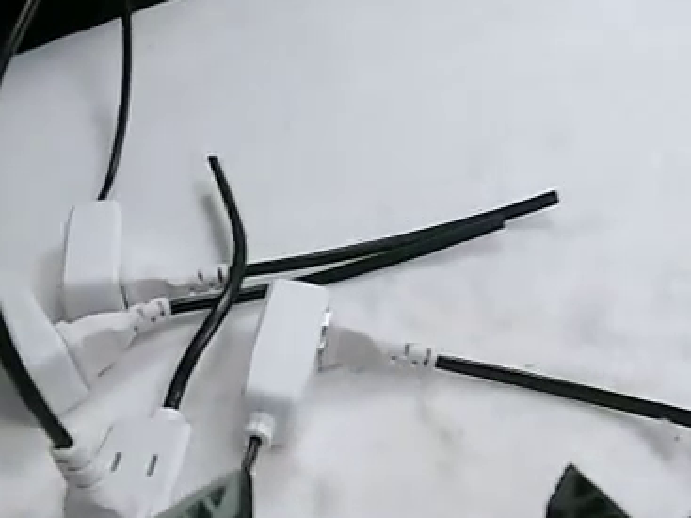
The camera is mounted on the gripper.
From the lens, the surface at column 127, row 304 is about 30.3 cm away.
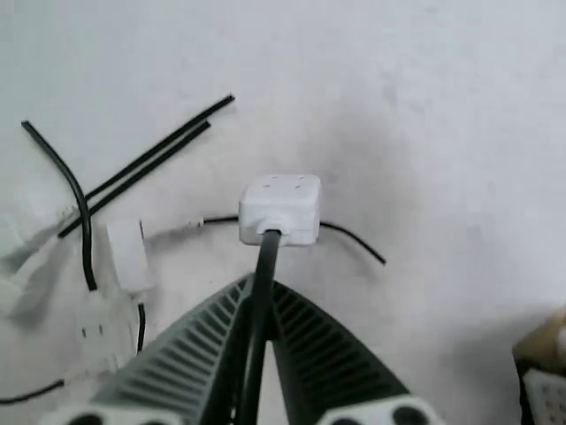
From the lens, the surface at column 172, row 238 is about 27.9 cm away.
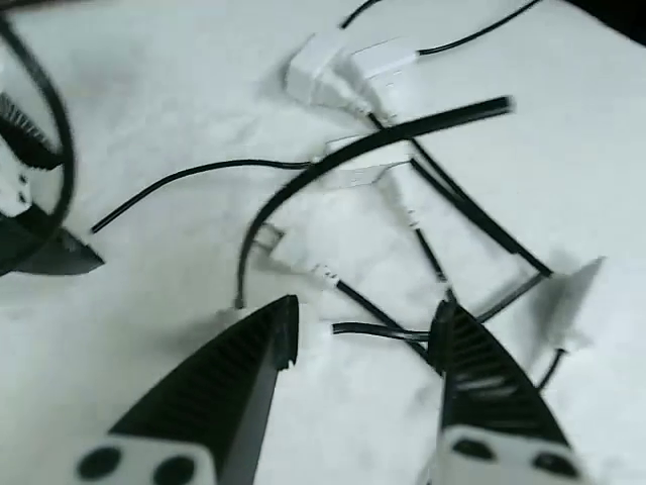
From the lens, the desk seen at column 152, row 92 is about 28.5 cm away.
